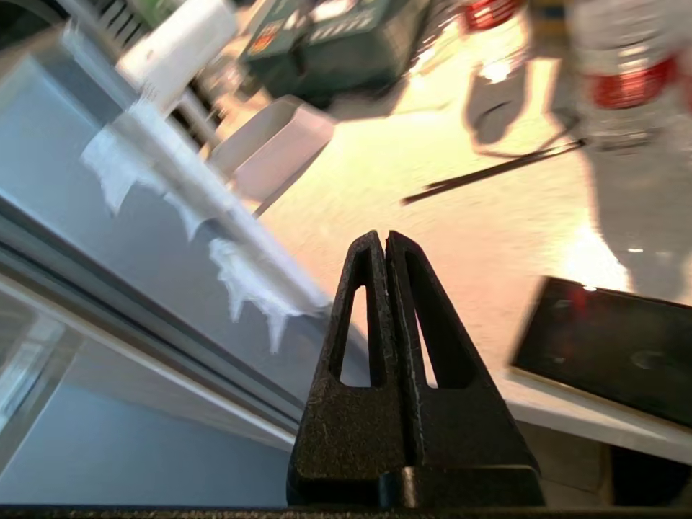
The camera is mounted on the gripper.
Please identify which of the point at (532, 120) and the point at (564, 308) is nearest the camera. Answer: The point at (564, 308)
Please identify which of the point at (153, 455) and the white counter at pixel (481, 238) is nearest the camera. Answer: The white counter at pixel (481, 238)
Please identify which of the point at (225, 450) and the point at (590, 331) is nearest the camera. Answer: The point at (590, 331)
